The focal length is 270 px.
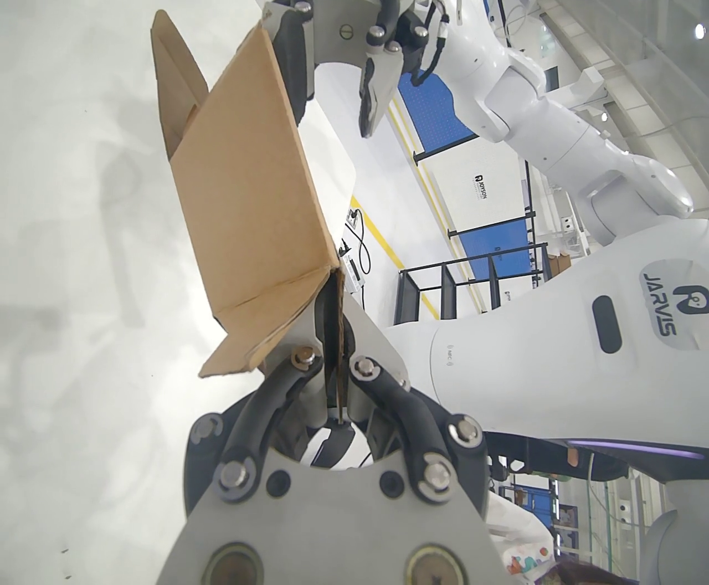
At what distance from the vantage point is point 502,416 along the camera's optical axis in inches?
15.78

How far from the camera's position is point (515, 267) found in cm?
313.4

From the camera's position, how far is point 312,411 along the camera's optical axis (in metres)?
0.090

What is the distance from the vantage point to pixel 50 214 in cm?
20.3

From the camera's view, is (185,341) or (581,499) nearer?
(185,341)

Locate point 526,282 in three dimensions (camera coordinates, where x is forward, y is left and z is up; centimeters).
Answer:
(336.3, -242.8, 19.0)

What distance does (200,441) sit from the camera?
0.068 metres

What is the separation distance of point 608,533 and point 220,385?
17.144 feet

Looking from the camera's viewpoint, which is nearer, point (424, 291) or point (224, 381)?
point (224, 381)

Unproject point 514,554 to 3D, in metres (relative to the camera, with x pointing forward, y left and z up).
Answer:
(0.632, -0.462, -0.675)

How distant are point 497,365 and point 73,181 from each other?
55.6 cm

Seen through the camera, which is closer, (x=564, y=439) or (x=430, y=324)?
(x=564, y=439)

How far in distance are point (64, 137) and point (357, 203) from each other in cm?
181.6

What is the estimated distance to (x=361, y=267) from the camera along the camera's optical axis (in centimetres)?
181.8

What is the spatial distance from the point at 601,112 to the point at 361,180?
4.902 m

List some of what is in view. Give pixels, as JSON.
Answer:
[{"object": "carton", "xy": [249, 210]}]

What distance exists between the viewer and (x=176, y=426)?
0.866ft

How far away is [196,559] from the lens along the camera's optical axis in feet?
0.147
